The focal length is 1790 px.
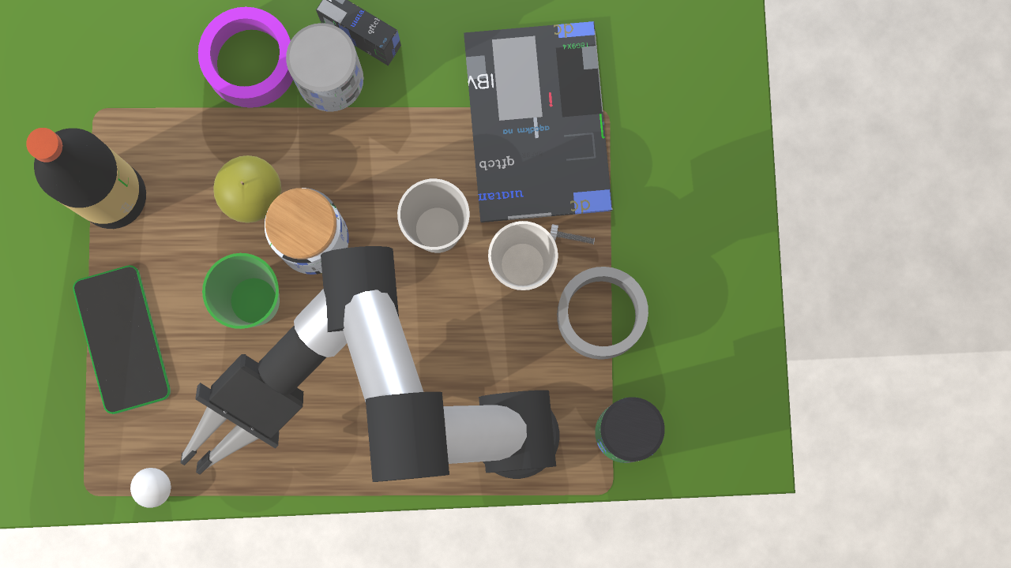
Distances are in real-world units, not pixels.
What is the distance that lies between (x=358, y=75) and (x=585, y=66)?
0.253m

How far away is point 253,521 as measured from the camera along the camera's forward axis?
8.994ft

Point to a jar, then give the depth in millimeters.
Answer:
[304, 229], 1854 millimeters

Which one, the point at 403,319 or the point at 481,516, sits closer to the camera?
the point at 403,319

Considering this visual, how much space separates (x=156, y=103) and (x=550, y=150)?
1.450 ft

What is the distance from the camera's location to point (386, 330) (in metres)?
1.684

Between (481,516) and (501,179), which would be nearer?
(501,179)

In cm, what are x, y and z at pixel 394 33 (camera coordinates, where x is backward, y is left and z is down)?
(-193.5, 12.0, -27.1)

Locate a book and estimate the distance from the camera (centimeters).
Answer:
(537, 121), 198.4 centimeters

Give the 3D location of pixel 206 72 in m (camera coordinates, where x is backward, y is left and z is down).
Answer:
(-1.952, 0.326, -0.231)

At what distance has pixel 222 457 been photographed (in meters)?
1.837

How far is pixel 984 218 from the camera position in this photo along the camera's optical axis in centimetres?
279.4

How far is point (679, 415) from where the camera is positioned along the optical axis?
77.10 inches

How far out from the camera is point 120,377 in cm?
195.4

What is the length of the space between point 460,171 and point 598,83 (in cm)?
18.2

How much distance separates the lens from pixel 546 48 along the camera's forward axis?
1.994 meters

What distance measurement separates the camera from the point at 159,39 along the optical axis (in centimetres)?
200.6

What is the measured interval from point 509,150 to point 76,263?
0.494m
